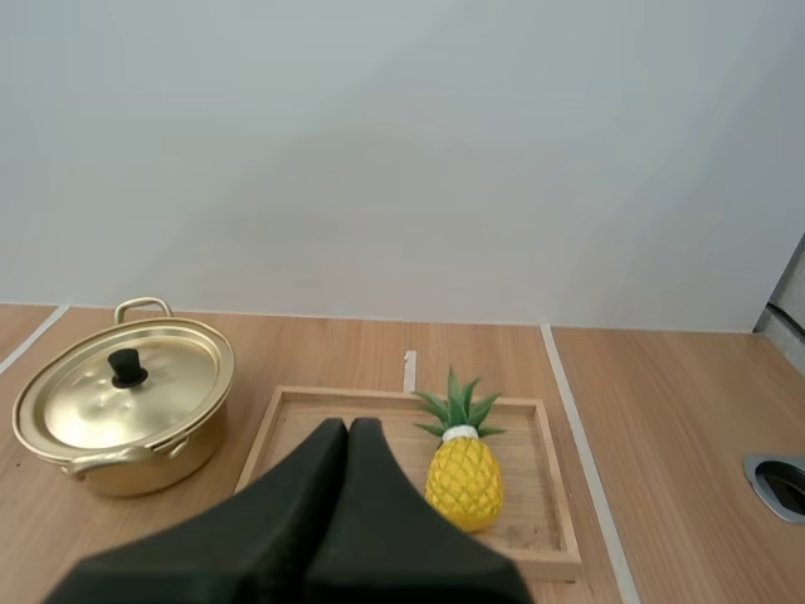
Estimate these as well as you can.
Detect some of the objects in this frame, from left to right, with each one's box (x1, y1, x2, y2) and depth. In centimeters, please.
- gold pot: [13, 298, 234, 496], 38.3 cm
- wooden tray: [235, 386, 581, 581], 37.3 cm
- yellow toy pineapple: [414, 369, 504, 532], 34.2 cm

